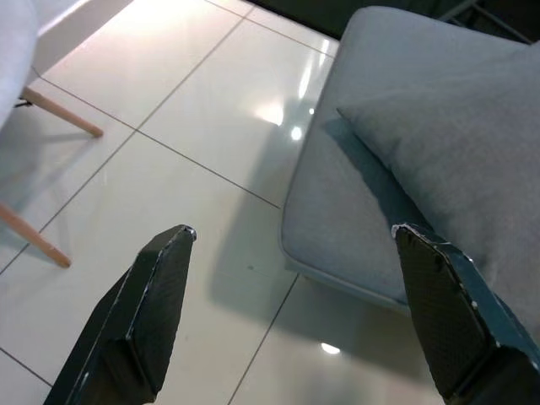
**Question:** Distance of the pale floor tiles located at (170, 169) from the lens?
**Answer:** In this image, the depth of the pale floor tiles located at (170, 169) is roughly 0.930 m.

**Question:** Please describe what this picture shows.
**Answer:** The picture shows two dark gripper fingers above a tiled floor, with a grey upholstered seat and cushion on the right and wooden furniture legs on the left.

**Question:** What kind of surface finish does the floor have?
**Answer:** Glossy and reflective

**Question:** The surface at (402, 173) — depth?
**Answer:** The camera's distance to the surface at (402, 173) comes out to 0.433 m.

